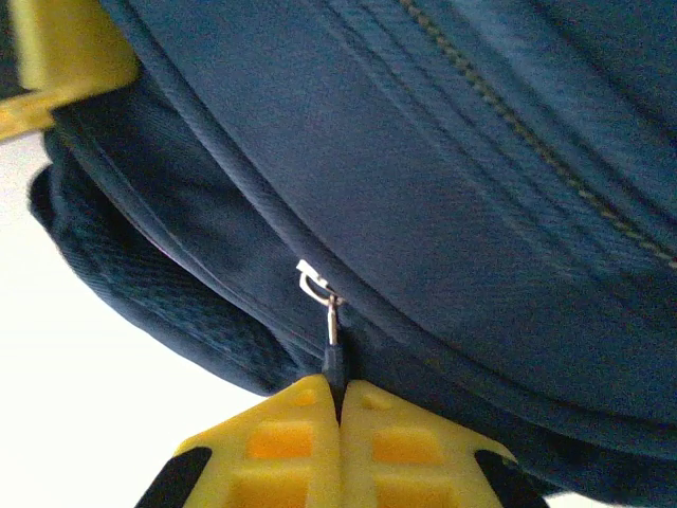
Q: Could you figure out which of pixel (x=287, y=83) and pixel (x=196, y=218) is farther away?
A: Pixel (x=196, y=218).
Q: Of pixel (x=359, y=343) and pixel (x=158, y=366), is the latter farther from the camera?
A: Yes.
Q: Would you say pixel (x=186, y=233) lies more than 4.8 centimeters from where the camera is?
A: Yes.
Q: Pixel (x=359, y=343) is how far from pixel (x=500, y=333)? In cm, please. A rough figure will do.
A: 3 centimeters.
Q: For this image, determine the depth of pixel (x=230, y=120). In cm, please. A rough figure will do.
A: 7 centimeters.
